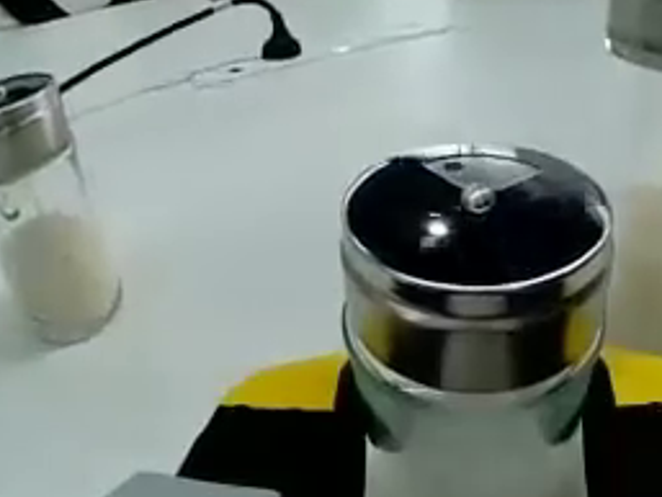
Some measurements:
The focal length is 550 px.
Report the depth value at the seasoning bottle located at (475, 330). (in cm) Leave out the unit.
7.1
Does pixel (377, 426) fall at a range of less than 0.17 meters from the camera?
Yep.
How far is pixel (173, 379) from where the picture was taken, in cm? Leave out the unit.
17.3
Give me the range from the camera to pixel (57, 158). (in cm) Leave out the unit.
16.5
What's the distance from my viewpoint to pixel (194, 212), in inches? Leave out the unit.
10.2
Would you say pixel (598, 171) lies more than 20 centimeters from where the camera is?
Yep.
